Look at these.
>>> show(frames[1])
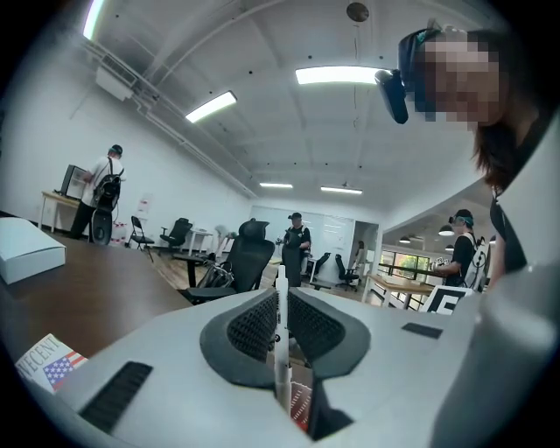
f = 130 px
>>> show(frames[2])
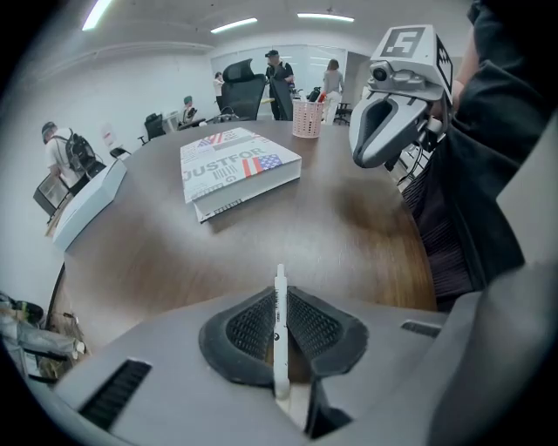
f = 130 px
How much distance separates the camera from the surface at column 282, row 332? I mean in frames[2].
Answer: 0.09 m
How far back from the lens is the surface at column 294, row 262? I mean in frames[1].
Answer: 1.25 m
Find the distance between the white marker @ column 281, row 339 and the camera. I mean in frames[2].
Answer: 0.09 m
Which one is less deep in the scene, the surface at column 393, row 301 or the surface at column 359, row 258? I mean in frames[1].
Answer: the surface at column 393, row 301
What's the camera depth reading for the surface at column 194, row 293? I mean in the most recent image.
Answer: 0.11 m
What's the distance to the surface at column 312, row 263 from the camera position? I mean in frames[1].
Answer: 3.85 m
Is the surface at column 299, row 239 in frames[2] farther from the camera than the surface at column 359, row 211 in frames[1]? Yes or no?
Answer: no
